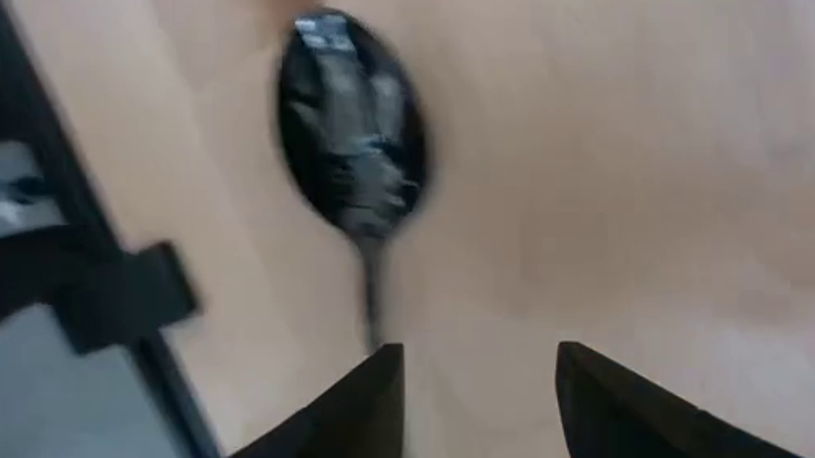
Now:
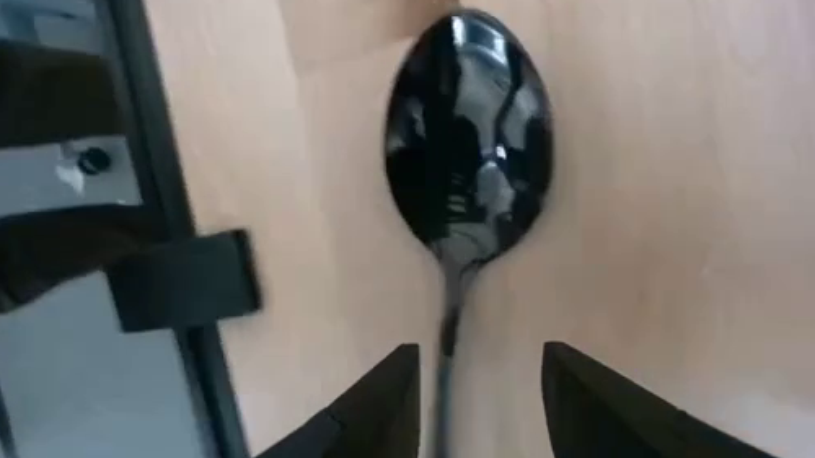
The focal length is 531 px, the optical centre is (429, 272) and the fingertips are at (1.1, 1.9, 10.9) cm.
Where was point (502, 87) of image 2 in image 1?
[368, 76]
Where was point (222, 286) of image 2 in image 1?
[160, 296]
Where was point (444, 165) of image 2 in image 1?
[332, 155]
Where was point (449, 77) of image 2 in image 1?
[314, 76]
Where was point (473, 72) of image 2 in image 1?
[336, 68]
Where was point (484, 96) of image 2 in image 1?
[352, 88]
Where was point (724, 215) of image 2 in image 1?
[584, 159]
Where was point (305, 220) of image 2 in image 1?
[224, 224]
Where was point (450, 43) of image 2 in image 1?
[306, 44]
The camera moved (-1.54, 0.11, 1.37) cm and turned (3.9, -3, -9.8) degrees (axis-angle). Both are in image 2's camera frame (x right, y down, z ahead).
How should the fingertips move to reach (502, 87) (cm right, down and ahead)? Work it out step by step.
Match in image 1: (368, 76)
Lens distortion: small
With the camera's turn undone = (368, 76) rotated by (-3.9, 3, 9.8) degrees = (427, 112)
Shift in x = 427 - 502 = -75 px
Pixels from centre = 427 - 429 = -2 px
Depth = (focal length · move right - pixels from centre · move ahead) / shift = (531 · (-1.54) - (-2) · 1.37) / (-75) = (-817.74 - (-2.74)) / (-75) = -815 / (-75) = 10.9 cm
Right of the camera = (x - centre x) · depth / focal length = (502 - 429) · 10.9 / 531 = 1.5 cm
Down from the camera = (y - centre y) · depth / focal length = (87 - 272) · 10.9 / 531 = -3.8 cm
Offset = (right, down, depth) - fingertips = (1.5, -3.8, 10.9) - (1.1, 1.9, 10.9) = (0.4, -5.7, 0.0) cm
Is that point where the fingertips would close? no
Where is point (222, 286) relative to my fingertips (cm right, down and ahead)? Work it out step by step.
Match in image 1: (160, 296)
Lens distortion: small
With the camera's turn undone = (160, 296) rotated by (-3.9, 3, 9.8) degrees = (190, 288)
Shift in x = 190 - 222 = -32 px
Pixels from centre = 190 - 429 = -239 px
Depth = (focal length · move right - pixels from centre · move ahead) / shift = (531 · (-1.54) - (-239) · 1.37) / (-32) = (-817.74 - (-327.43)) / (-32) = -490.31 / (-32) = 15.3 cm
Right of the camera = (x - centre x) · depth / focal length = (222 - 429) · 15.3 / 531 = -6.0 cm
Down from the camera = (y - centre y) · depth / focal length = (286 - 272) · 15.3 / 531 = 0.4 cm
Offset = (right, down, depth) - fingertips = (-6.0, 0.4, 15.3) - (1.1, 1.9, 10.9) = (-7.1, -1.5, 4.4) cm
Is that point where the fingertips would close? no
